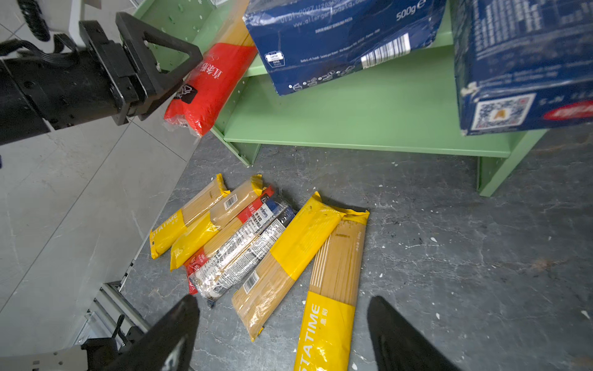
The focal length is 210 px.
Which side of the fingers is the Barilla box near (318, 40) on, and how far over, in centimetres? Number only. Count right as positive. 2.9
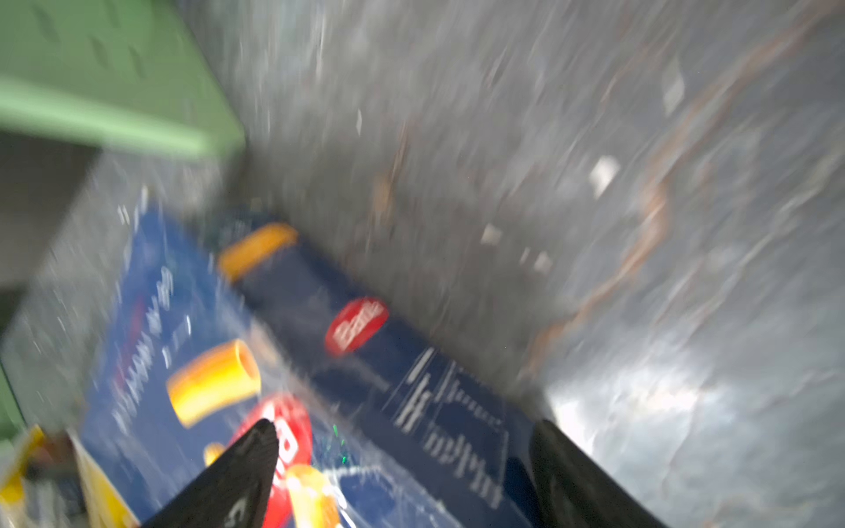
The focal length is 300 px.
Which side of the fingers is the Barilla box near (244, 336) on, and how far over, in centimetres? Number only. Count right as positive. -6.1
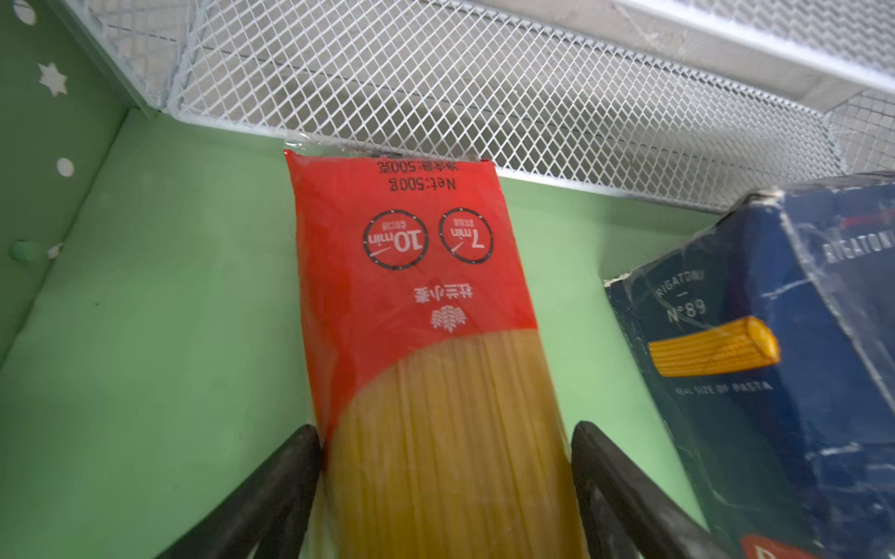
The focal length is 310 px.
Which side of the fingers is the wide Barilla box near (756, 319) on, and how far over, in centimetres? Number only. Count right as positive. 8.9
